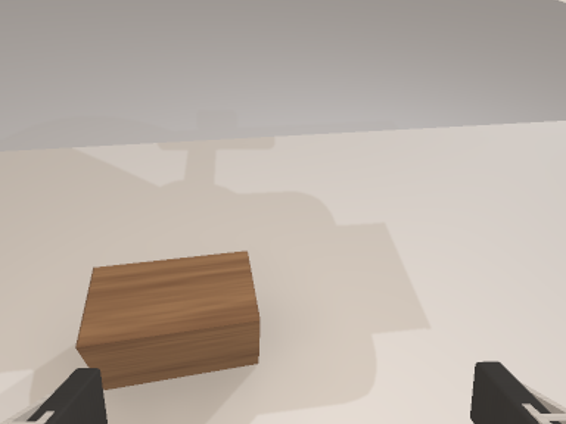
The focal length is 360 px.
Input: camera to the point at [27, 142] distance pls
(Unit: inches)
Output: ~54.5 in
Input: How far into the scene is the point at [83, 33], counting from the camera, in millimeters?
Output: ~2375 mm
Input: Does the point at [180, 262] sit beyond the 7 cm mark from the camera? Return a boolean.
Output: true
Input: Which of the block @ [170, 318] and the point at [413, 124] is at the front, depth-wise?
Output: the block @ [170, 318]
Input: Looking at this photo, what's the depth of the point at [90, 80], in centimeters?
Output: ~184.0 cm
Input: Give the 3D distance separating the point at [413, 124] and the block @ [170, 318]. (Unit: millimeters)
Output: ~1786 mm
